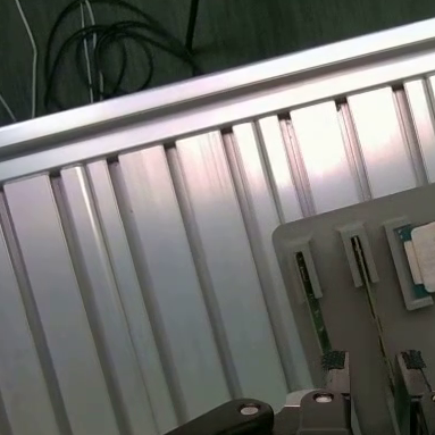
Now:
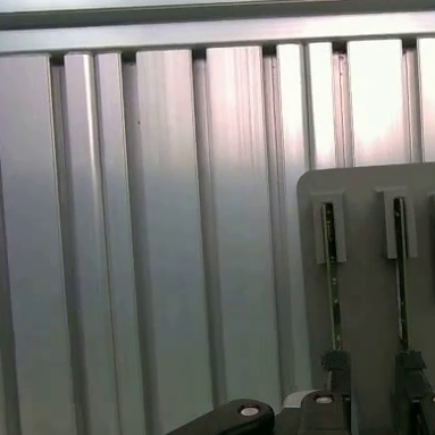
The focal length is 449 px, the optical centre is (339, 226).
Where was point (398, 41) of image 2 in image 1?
[331, 101]
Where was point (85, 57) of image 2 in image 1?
[77, 168]
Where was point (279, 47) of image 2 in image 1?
[234, 127]
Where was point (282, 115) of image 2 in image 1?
[247, 182]
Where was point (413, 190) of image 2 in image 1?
[367, 222]
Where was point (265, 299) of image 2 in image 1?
[264, 336]
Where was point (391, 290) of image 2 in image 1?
[365, 309]
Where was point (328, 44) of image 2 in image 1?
[274, 116]
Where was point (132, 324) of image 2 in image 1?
[159, 378]
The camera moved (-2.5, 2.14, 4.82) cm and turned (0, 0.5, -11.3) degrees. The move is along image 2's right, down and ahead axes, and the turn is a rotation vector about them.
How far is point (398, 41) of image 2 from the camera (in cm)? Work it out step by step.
In image 1: (331, 101)
Lens distortion: small
Without the rotation = (331, 101) rotated by (0, -0.5, 11.3) degrees = (352, 101)
Shift in y = 101 - 41 = 60 px
Pixels from centre = 101 - 226 = -125 px
Depth = (focal length * move down - pixels from centre * move ahead) / shift = (449 * 2.14 - (-125) * 4.82) / 60 = (960.86 - (-602.5)) / 60 = 1563.36 / 60 = 26.1 cm
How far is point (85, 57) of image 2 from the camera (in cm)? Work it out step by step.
In image 1: (77, 168)
Lens distortion: small
Without the rotation = (77, 168) rotated by (0, -0.5, 11.3) degrees = (88, 117)
Shift in y = 117 - 57 = 60 px
Pixels from centre = 117 - 226 = -109 px
Depth = (focal length * move down - pixels from centre * move ahead) / shift = (449 * 2.14 - (-109) * 4.82) / 60 = (960.86 - (-525.38)) / 60 = 1486.24 / 60 = 24.8 cm
